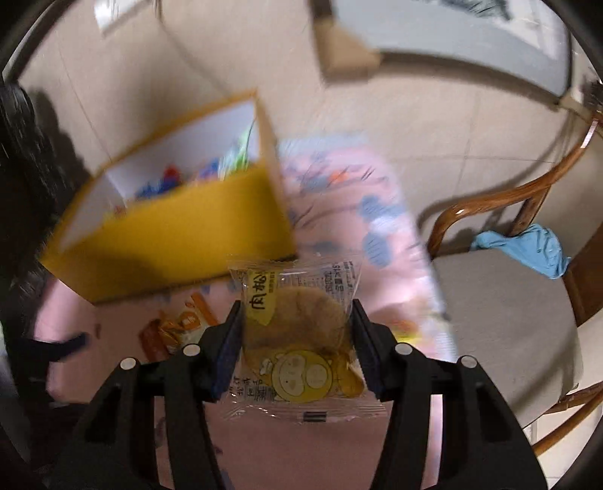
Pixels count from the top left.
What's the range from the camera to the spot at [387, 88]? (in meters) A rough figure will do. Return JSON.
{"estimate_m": 0.31}
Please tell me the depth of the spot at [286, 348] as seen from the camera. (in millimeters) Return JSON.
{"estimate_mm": 102}
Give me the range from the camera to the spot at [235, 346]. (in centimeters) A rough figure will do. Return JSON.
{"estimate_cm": 10}
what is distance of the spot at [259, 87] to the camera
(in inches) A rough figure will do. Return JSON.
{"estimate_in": 12}
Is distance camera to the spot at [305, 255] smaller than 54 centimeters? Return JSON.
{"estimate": true}
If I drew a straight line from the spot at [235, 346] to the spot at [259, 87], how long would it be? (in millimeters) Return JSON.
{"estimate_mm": 370}
